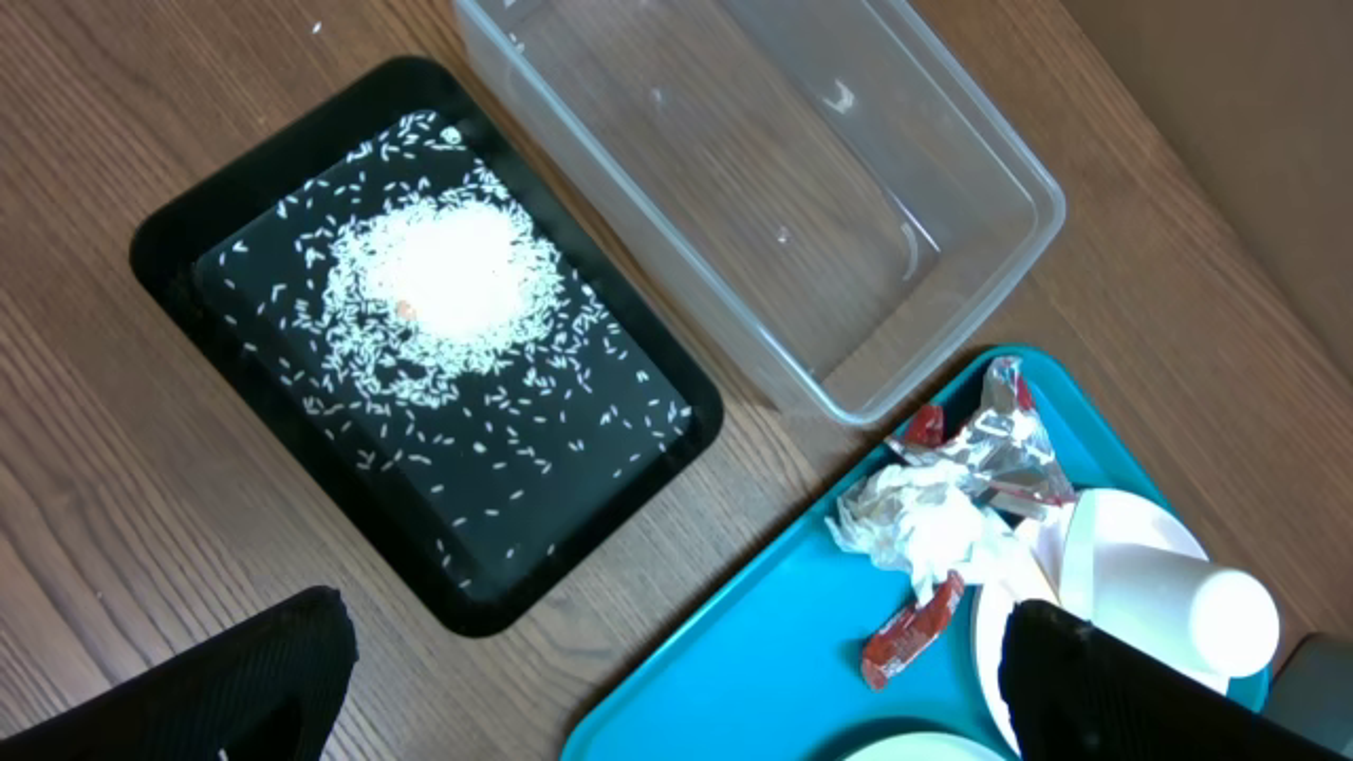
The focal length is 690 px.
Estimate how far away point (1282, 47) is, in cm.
41.5
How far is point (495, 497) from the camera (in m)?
0.39
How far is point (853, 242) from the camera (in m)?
0.45
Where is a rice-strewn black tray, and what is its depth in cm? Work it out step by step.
Position in the image: (487, 478)
Edges: (265, 144), (608, 532)
Apparent span = √((608 − 265)² + (532 − 144)²) = 518 px
Actual span ≈ 27.4 cm
Depth = focal length × actual span / apparent span = 690 × 27.4 / 518 = 36.5 cm
